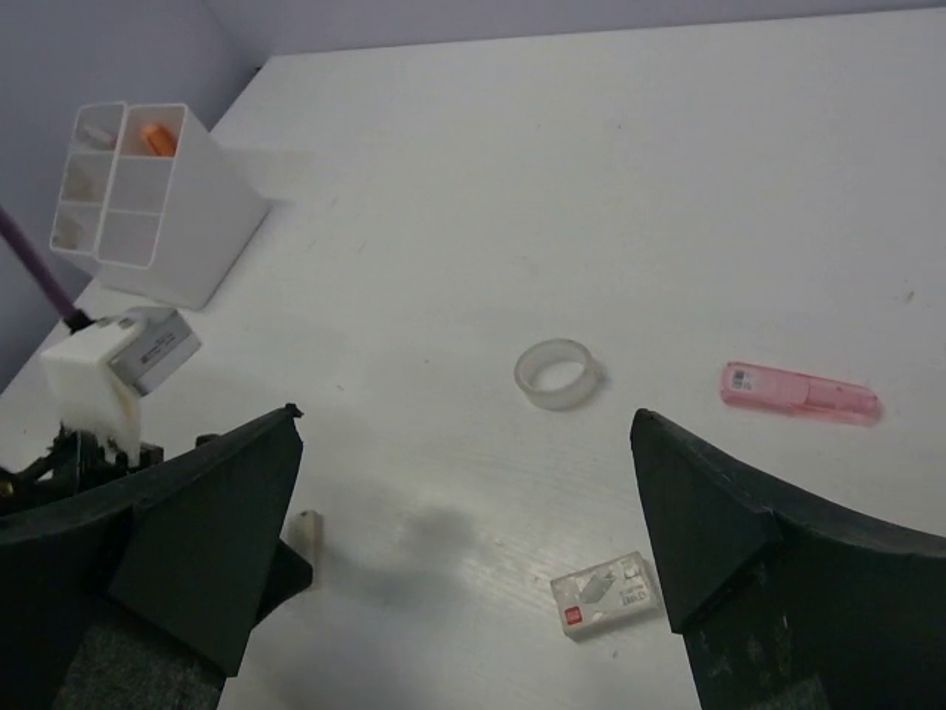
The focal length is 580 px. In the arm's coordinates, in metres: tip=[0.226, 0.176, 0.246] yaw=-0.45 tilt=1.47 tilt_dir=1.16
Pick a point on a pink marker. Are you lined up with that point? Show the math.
Pink marker: at (750, 385)
Spot straight below the gripper: (616, 593)
Gap right in the image ≈ 0.094 m
Gap up in the image ≈ 0.112 m
Image right, in the arm's axes = (cos(yaw), sin(yaw)) = (cos(-0.45), sin(-0.45)) = (0.900, -0.435)
Image up, in the arm's axes = (-sin(yaw), cos(yaw)) = (0.435, 0.900)
Move = gap right × image right + gap up × image up = 0.094 × (0.900, -0.435) + 0.112 × (0.435, 0.900) = (0.133, 0.060) m
Target = tip + move = (0.226, 0.176) + (0.133, 0.060) = (0.359, 0.236) m
Length of the move = √(0.133² + 0.060²) = 0.146 m
Lined up (within 0.02 m)? 0.146 ≥ 0.02, so no
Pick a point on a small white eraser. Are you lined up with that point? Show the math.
Small white eraser: at (602, 595)
Spot straight below the gripper: (616, 593)
Gap right in the image ≈ -0.008 m
Gap up in the image ≈ 0.000 m
Image right, in the arm's axes = (cos(yaw), sin(yaw)) = (cos(-0.45), sin(-0.45)) = (0.900, -0.435)
Image up, in the arm's axes = (-sin(yaw), cos(yaw)) = (0.435, 0.900)
Move = gap right × image right + gap up × image up = -0.008 × (0.900, -0.435) + 0.000 × (0.435, 0.900) = (-0.007, 0.003) m
Target = tip + move = (0.226, 0.176) + (-0.007, 0.003) = (0.219, 0.179) m
Length of the move = √((-0.007)² + 0.003²) = 0.008 m
Lined up (within 0.02 m)? 0.008 < 0.02, so yes
